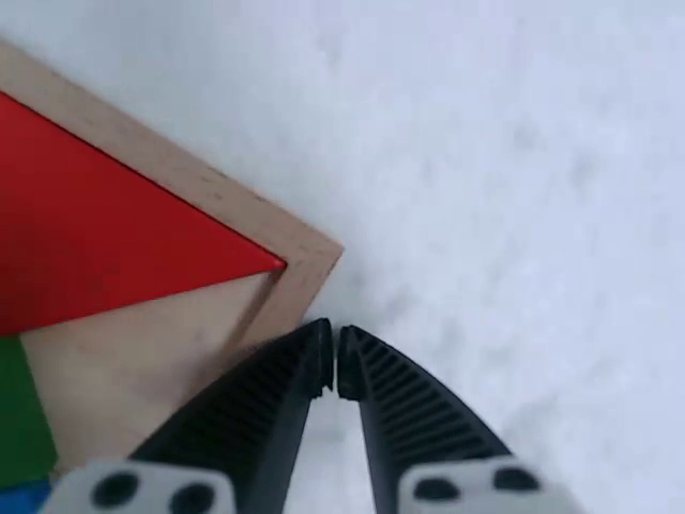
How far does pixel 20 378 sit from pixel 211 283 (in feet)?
0.174

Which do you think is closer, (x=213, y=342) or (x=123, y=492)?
(x=123, y=492)

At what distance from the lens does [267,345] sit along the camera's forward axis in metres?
0.114

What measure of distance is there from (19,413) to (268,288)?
6.7 cm

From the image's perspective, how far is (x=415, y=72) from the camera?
0.377 ft

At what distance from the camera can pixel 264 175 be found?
0.117 metres

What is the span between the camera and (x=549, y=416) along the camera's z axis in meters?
0.128

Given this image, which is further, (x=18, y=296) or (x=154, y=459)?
(x=18, y=296)

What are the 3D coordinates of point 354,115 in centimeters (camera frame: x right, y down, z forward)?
(0.1, -3.4, 11.5)

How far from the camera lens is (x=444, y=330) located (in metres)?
0.123

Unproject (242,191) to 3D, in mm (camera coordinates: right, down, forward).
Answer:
(-27, -16, 116)

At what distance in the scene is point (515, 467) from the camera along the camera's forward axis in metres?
0.077

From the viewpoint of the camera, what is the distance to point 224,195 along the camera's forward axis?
0.382ft

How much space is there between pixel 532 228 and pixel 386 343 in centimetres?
4.7

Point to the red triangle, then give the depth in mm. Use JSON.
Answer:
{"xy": [96, 226], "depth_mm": 117}

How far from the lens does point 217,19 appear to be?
0.112 m

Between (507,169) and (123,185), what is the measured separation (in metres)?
0.093
